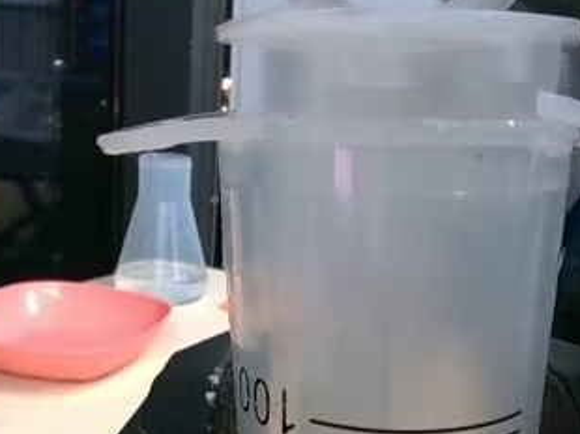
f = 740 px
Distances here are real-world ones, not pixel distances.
Input: What's the straight distance from the point at (311,180) over to the point at (421,427)? No need to be exact.
Output: 1 in
Input: For this image, determine the depth of the point at (405,231).
1. 3 in
2. 2 in
3. 4 in
Output: 1
Input: The point at (369,169) — depth?
1. 5 in
2. 10 in
3. 20 in
4. 3 in
Output: 4
Input: Depth reading at the point at (294,51)?
1. 6 in
2. 11 in
3. 3 in
Output: 3
Input: What is the depth value of the point at (322,55)? No need to be exact.
Output: 3 in
Input: Distance of the point at (421,427) from the lens? No need to be exact.
Output: 3 in
Input: Check whether the distance from the camera to the point at (474,303) exceeds 1 in.
1. Yes
2. No
Output: 1
Input: Find the distance between the point at (311,180) and the camera.
1. 3 in
2. 2 in
Output: 1
